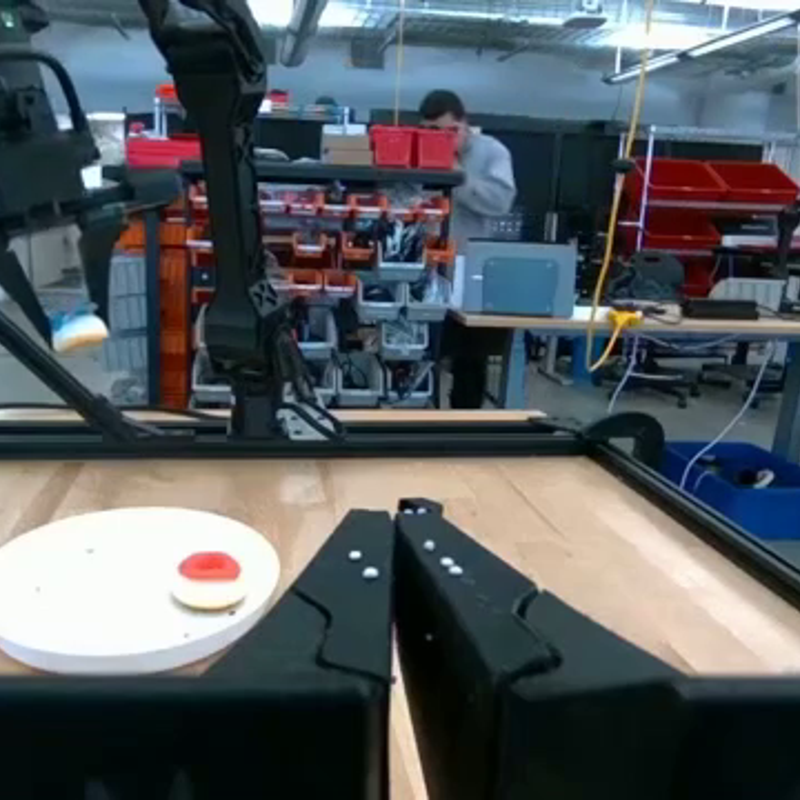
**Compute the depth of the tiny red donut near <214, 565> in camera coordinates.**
47.1 centimeters.

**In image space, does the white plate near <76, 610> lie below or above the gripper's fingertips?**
Below.

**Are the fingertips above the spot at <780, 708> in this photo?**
Yes.

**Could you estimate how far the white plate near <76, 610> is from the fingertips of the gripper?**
38.6 centimeters.

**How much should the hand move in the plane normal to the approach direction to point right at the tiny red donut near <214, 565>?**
Left by 8.0 centimeters, down by 20.9 centimeters.

